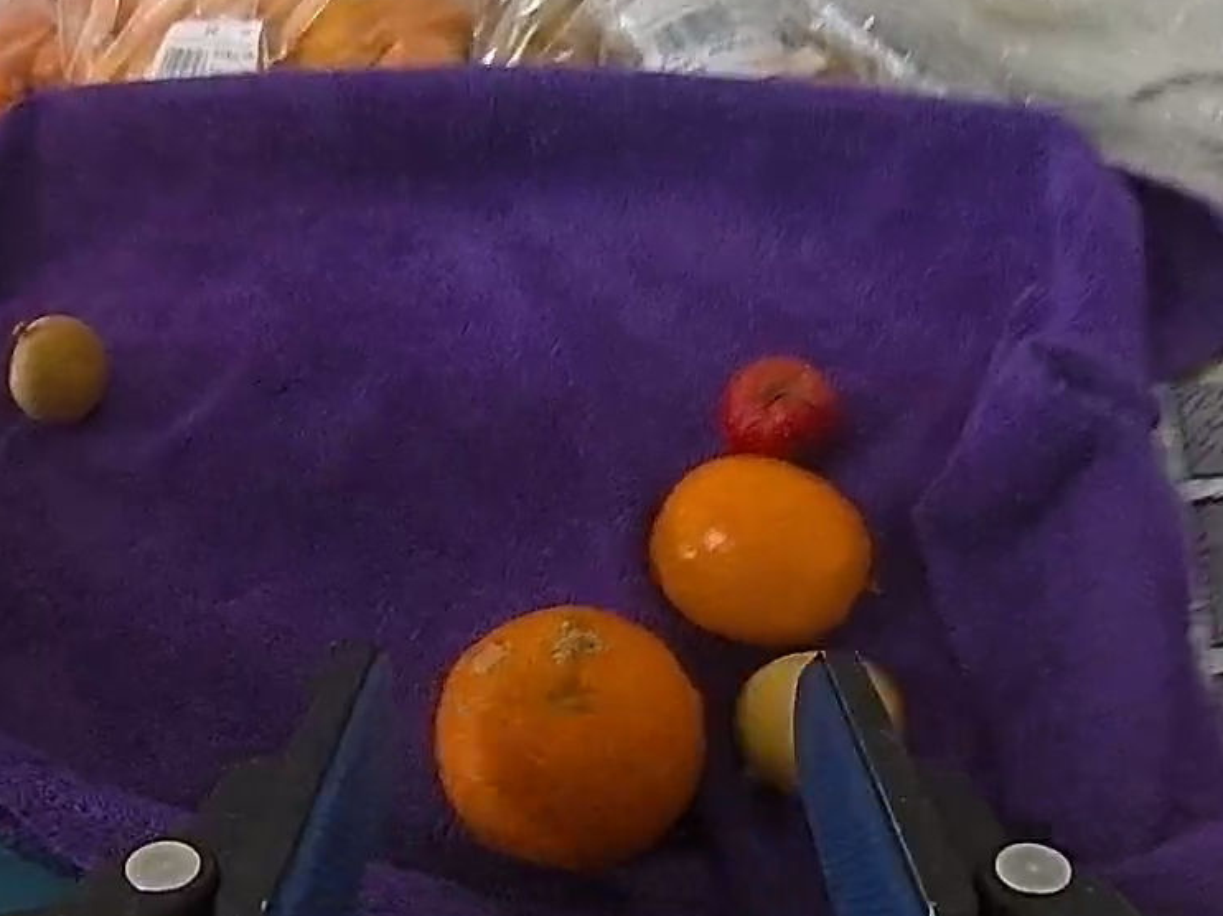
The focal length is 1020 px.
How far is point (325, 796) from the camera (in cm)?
8.5
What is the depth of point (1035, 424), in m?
0.159
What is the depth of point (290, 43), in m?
0.304
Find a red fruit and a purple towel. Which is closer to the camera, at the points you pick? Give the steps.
Red fruit: pixel (783, 412), depth ≈ 18.8 cm
Purple towel: pixel (426, 330), depth ≈ 24.0 cm
Depths: 18.8 < 24.0
Closer to the camera: red fruit
